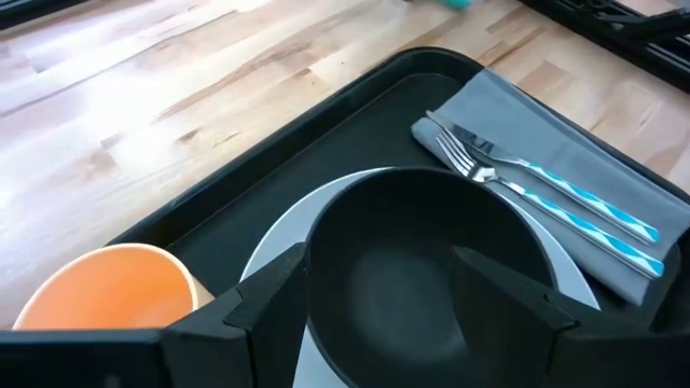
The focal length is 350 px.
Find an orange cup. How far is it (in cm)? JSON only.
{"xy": [127, 287], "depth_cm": 21.3}
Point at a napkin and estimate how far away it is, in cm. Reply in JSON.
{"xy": [490, 108], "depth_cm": 37.8}
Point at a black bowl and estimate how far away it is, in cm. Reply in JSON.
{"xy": [413, 211], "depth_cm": 27.3}
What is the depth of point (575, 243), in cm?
29.9
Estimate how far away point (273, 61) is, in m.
0.420
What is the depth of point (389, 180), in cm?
25.1
